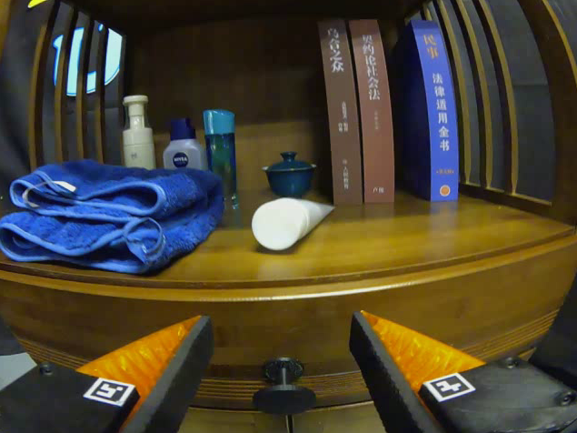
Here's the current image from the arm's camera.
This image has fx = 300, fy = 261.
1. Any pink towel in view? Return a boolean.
False
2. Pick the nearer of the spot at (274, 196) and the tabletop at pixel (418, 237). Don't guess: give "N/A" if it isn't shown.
tabletop at pixel (418, 237)
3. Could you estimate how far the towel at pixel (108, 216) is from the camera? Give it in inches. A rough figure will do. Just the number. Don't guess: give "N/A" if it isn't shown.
7
